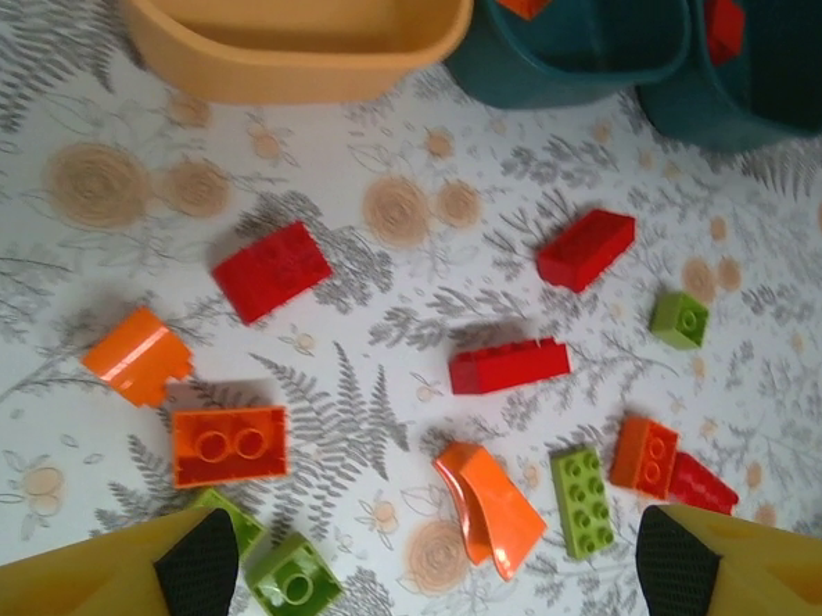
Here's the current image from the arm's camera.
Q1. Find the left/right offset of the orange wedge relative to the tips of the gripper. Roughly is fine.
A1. It comes to 3 cm to the right.

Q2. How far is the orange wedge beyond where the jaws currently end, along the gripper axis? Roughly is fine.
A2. 14 cm more.

